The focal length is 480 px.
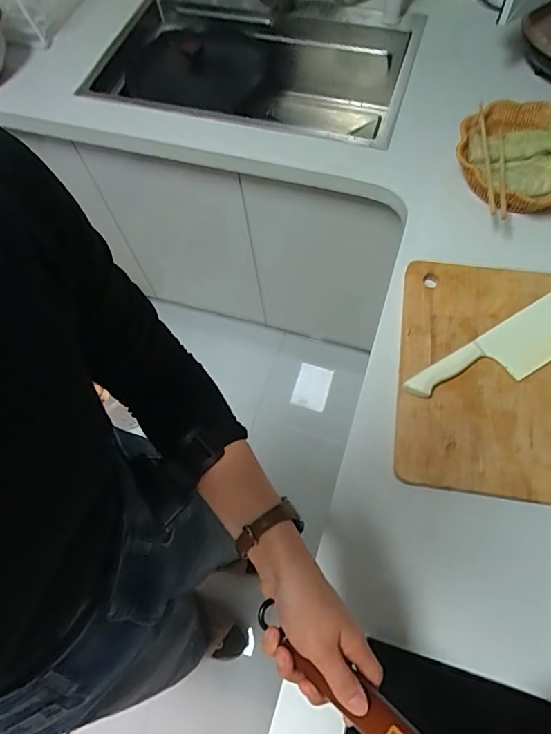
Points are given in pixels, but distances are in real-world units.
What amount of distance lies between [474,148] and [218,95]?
0.586 metres

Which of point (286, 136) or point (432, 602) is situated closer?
point (432, 602)

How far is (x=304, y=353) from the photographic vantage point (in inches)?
71.27

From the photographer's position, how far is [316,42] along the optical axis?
121.3 cm

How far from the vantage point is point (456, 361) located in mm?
677

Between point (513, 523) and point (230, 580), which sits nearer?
point (513, 523)

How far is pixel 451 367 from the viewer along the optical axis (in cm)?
67.3

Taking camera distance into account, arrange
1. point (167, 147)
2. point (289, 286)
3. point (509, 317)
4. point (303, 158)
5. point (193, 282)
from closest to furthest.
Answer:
point (509, 317) → point (303, 158) → point (167, 147) → point (289, 286) → point (193, 282)

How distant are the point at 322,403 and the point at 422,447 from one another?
1.124 metres

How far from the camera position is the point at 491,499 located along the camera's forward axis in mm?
610

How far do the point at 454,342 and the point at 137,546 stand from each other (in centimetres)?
51.5

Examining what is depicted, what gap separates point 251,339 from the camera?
1.891 metres

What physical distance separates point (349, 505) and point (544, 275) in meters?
0.480

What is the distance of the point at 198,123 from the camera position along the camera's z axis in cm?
98.2

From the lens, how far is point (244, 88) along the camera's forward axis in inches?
46.79

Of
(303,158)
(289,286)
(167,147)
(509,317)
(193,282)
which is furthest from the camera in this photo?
(193,282)

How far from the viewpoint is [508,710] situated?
0.528 metres

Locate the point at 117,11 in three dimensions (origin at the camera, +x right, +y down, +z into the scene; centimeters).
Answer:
(-38.0, -86.0, 114.8)

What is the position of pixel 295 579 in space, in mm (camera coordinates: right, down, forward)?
(16, 170, 385)

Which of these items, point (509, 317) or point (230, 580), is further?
point (230, 580)

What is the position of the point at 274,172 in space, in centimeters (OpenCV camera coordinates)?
(-0.1, -38.6, 94.2)

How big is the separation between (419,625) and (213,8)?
139.5 centimetres

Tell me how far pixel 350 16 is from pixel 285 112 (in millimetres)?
309
